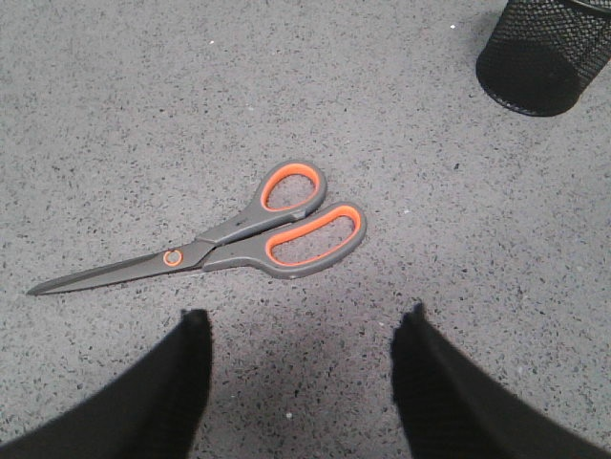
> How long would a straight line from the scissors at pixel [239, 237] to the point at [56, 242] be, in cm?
Best guess: 10.9 centimetres.
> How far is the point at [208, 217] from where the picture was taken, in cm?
30.1 centimetres or so.
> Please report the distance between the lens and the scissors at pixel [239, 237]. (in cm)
It's about 28.8 centimetres away.
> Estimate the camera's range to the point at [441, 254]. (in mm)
It's about 299 millimetres away.
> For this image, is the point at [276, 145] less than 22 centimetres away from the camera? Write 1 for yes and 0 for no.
0
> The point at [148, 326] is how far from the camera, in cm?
Approximately 26.6 centimetres.
